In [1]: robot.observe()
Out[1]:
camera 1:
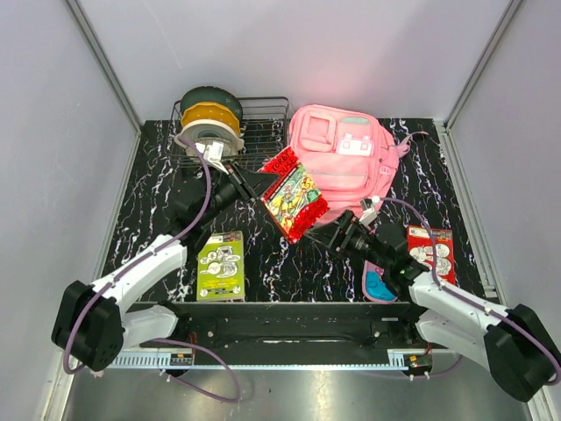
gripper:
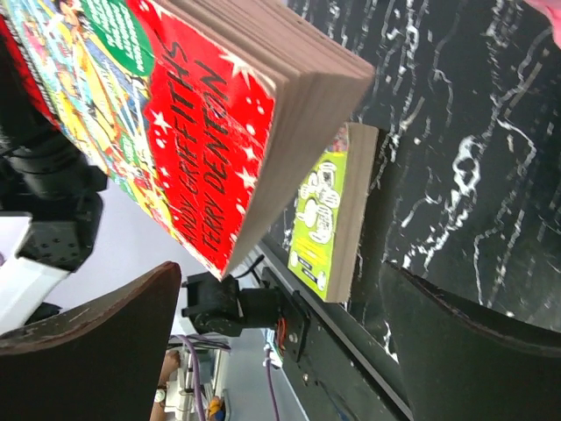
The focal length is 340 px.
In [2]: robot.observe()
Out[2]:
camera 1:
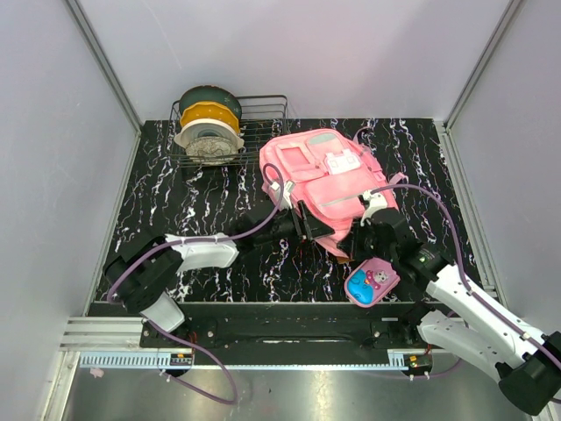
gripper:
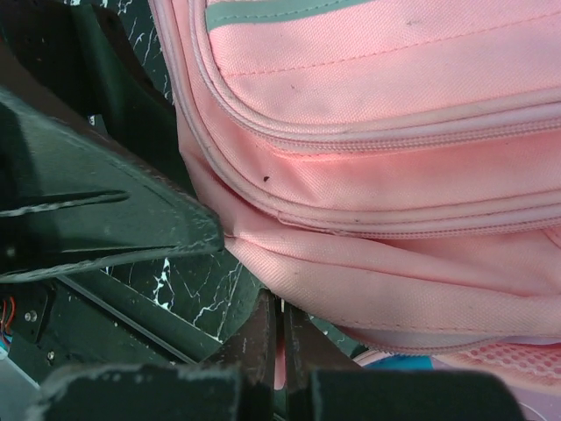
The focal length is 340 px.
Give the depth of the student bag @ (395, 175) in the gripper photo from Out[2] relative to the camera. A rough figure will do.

123 millimetres

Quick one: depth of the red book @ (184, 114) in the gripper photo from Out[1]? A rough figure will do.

111 millimetres

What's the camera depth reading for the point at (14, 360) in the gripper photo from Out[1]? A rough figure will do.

61 millimetres

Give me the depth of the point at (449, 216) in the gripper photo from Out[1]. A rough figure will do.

270 millimetres

